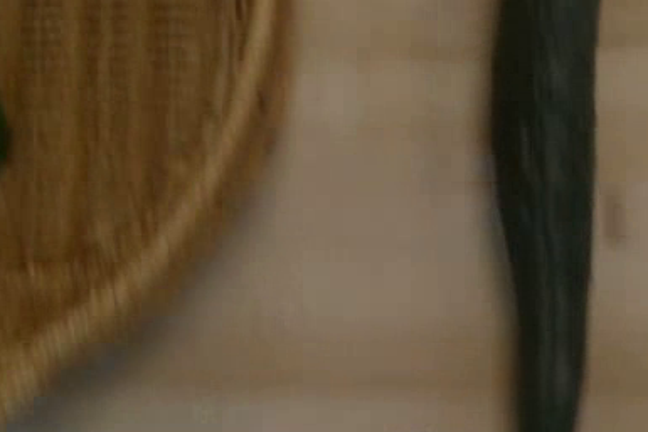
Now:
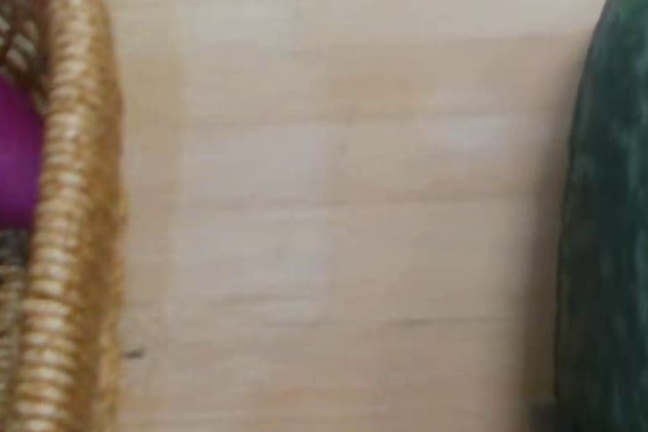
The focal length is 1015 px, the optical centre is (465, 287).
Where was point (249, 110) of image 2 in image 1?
out of view
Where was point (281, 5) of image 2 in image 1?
out of view
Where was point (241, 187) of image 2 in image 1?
out of view
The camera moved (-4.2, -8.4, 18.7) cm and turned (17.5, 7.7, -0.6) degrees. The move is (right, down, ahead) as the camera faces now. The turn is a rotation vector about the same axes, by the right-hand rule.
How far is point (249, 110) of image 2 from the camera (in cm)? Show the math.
Same point in image 1: out of view, so can't triangulate
Estimated depth ≈ 26.3 cm
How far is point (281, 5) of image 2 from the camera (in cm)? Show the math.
Same point in image 1: out of view, so can't triangulate
Estimated depth ≈ 27.6 cm
